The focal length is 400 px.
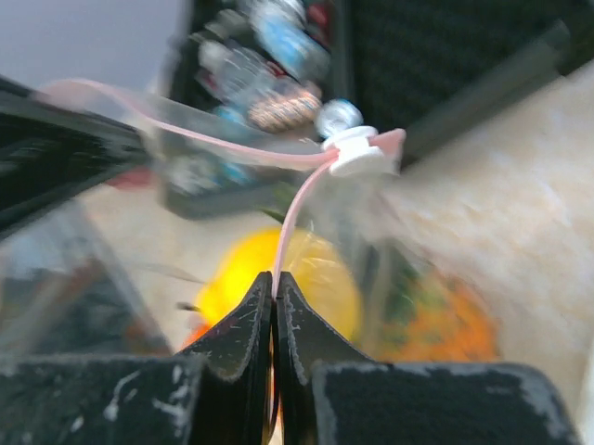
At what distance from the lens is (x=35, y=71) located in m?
0.526

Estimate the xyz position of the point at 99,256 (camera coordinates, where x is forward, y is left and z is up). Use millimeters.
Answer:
(504, 252, -43)

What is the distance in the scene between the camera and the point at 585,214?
1.053ft

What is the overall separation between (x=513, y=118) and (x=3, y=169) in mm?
386

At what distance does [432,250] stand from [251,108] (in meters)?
0.219

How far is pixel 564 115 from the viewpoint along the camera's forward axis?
35.2 centimetres

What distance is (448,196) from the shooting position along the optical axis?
1.202 feet

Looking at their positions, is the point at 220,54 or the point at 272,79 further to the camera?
the point at 220,54

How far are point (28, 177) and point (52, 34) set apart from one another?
1.617 ft

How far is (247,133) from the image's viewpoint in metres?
0.403

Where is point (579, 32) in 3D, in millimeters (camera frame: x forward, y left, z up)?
(202, -141, 95)

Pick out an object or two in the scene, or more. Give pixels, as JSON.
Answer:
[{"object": "white slider", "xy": [354, 153]}]

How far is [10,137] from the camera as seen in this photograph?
129 mm

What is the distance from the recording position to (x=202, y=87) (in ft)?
1.524

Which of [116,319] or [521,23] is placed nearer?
[521,23]

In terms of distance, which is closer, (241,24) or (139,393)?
(139,393)

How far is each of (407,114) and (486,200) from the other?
0.348 feet

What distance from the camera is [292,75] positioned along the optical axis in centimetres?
40.4
